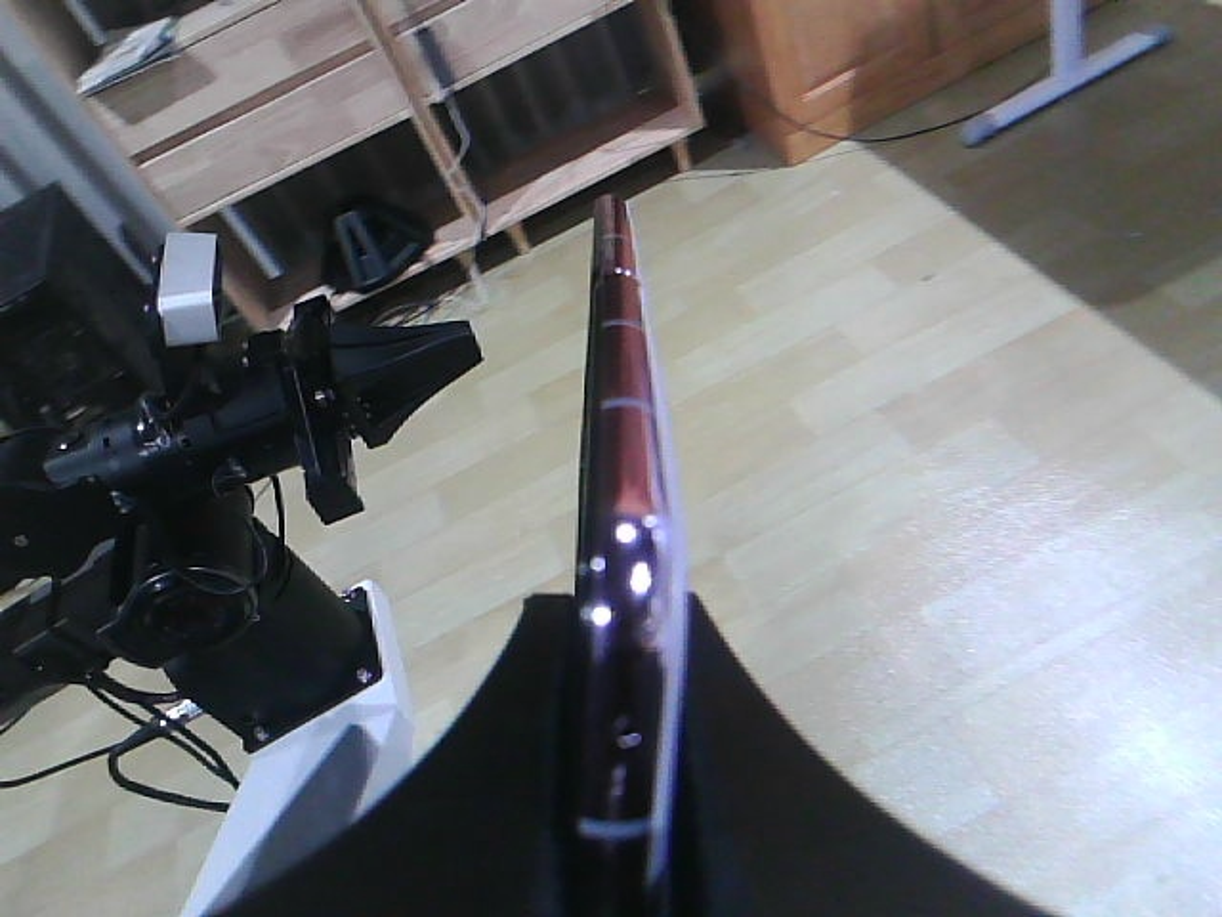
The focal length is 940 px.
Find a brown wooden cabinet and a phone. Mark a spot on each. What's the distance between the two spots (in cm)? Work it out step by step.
Brown wooden cabinet: pixel (858, 58), depth ~ 209.5 cm
Phone: pixel (623, 419), depth ~ 11.2 cm
Gap across the image ~ 98.0 cm
Depth gap = 209.5 - 11.2 = 198.3 cm
Distance = sqrt(gap across the image**2 + depth gap**2) = sqrt(98.0**2 + 198.3**2) = 221.2 cm
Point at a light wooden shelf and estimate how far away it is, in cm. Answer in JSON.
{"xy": [382, 115], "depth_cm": 205.1}
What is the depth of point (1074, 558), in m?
1.302
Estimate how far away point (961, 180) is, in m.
1.943
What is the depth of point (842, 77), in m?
2.110
